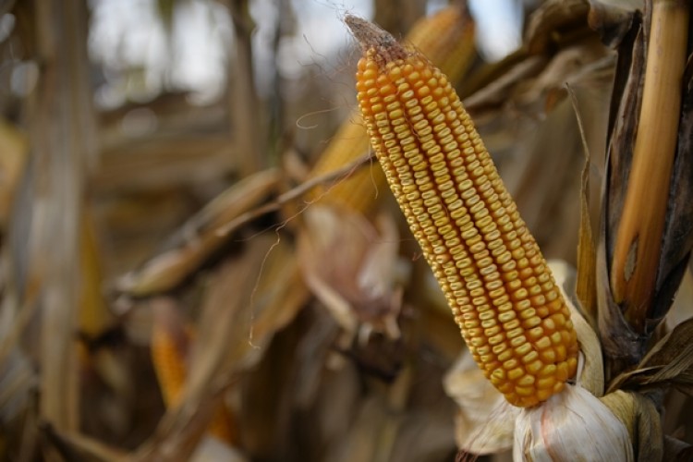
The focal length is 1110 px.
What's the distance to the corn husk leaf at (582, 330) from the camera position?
~50.8 cm
